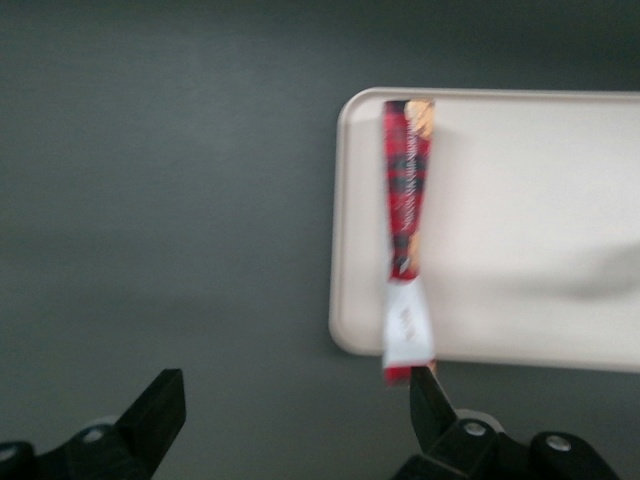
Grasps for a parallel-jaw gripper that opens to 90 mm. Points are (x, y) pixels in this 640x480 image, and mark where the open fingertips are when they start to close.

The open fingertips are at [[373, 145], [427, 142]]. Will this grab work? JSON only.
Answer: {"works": false, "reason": "off_balance"}

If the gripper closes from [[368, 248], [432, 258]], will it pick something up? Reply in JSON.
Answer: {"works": true}

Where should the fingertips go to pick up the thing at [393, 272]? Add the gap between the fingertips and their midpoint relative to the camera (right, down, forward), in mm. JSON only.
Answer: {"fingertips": [[374, 242], [426, 241]], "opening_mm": 45, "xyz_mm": [67, -3, 339]}

